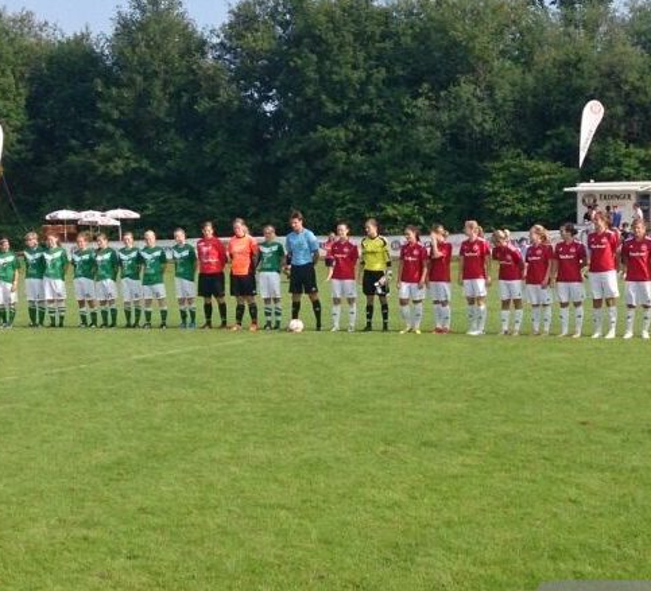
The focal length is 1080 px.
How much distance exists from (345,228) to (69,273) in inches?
960

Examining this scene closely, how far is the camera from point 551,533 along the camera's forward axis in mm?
6326

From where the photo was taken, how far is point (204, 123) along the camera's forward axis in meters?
62.6

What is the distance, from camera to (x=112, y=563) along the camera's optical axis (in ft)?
19.6

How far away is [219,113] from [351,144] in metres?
8.51

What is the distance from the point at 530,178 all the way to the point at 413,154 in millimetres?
7055

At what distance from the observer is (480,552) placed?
6.05m

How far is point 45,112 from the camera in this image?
2571 inches

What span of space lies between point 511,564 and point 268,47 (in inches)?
2246

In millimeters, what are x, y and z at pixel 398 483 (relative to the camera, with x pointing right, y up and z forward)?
(510, -1322, 7594)

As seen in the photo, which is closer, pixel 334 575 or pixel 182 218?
pixel 334 575

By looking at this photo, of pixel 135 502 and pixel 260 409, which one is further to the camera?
pixel 260 409

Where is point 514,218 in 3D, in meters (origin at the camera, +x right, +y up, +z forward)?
(9.03, 3.68, 51.80)

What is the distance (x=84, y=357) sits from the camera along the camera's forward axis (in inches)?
617

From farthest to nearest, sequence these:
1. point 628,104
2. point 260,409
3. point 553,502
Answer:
point 628,104, point 260,409, point 553,502

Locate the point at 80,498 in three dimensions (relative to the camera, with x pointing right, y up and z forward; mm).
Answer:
(-1667, -1383, 7356)

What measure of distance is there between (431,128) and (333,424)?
47010 millimetres

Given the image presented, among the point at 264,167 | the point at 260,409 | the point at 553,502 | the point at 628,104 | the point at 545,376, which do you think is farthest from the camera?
the point at 264,167

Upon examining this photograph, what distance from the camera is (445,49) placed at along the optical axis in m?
58.0

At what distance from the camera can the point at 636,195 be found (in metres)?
40.9

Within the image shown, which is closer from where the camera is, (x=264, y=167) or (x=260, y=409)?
(x=260, y=409)

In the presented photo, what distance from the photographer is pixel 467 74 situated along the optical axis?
5778 centimetres

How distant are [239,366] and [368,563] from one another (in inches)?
325
